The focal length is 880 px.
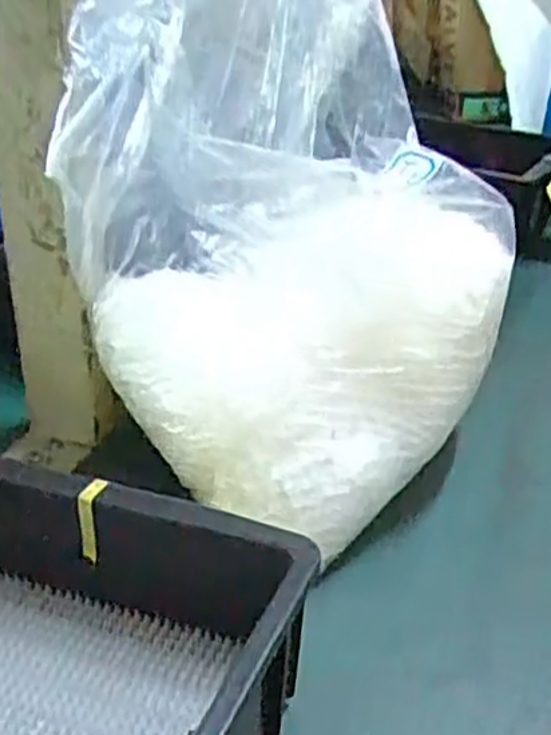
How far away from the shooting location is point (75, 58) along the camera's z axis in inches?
15.58

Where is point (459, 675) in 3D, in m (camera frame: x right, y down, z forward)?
(0.088, 0.147, 0.403)

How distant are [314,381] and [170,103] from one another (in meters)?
0.17

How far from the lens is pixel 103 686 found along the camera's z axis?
340 millimetres

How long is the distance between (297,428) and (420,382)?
7.1cm

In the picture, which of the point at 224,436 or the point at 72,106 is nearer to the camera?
the point at 72,106

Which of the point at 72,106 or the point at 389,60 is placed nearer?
the point at 72,106

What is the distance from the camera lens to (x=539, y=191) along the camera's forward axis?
2.937ft

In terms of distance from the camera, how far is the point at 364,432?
17.88 inches

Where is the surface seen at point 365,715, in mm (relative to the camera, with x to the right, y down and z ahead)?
(40, 154, 373)

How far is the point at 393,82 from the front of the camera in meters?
0.51

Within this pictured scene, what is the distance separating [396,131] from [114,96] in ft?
0.58

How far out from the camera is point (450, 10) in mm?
1347

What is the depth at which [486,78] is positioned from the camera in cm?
150.2

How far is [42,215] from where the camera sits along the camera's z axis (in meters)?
0.51

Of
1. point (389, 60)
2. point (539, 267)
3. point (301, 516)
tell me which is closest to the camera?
point (301, 516)

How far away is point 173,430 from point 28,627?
138 mm

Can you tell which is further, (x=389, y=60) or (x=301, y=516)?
(x=389, y=60)

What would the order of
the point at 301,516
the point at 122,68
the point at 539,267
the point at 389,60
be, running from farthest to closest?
the point at 539,267 > the point at 389,60 > the point at 301,516 > the point at 122,68

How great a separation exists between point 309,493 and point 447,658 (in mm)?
106

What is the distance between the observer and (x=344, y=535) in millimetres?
449

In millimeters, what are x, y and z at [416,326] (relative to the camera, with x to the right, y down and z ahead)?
(73, -20, 459)

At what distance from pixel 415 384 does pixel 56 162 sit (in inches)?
8.01
